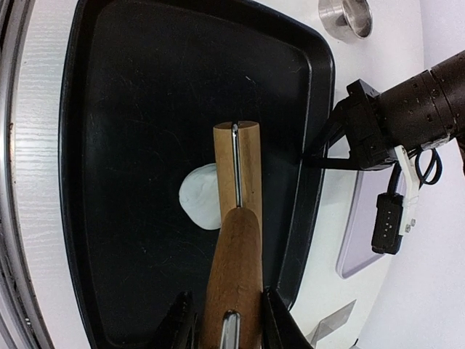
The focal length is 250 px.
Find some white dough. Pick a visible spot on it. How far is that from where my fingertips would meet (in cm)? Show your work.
Where the fingertips would meet: pixel (225, 302), depth ≈ 9.3 cm
White dough: pixel (199, 199), depth ≈ 19.6 cm
Forward = object depth - fingertip depth = 19.6 - 9.3 = 10.3 cm
Right of the fingertips ≈ -2.1 cm
Down from the fingertips ≈ -3.3 cm
Distance = √(forward² + right² + down²) = √(10.3² + (-2.1)² + (-3.3)²) = 11.0 cm
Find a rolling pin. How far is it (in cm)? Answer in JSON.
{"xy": [235, 289], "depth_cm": 8.5}
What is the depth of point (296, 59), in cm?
23.6
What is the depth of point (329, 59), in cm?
23.2
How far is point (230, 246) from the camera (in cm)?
11.0
